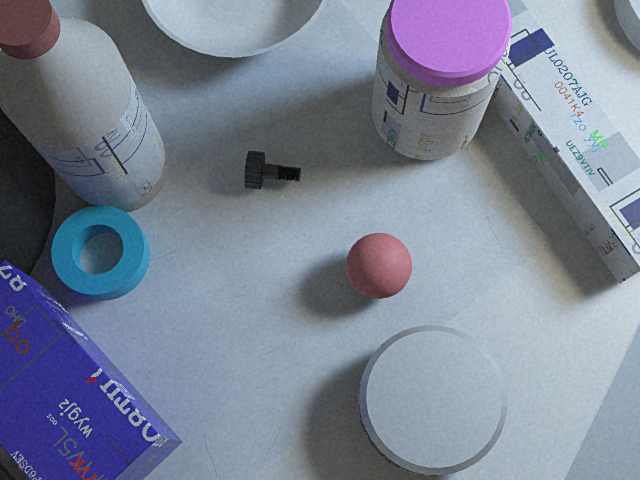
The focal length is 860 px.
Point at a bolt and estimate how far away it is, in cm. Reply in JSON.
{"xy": [266, 171], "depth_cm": 54.4}
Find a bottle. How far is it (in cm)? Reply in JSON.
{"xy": [79, 106], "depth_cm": 42.0}
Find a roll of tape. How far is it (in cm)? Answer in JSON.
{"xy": [82, 233], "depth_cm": 53.6}
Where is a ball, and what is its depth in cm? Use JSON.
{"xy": [378, 265], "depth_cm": 50.3}
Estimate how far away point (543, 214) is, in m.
0.553
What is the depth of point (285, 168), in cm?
54.7
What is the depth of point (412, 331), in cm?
49.9
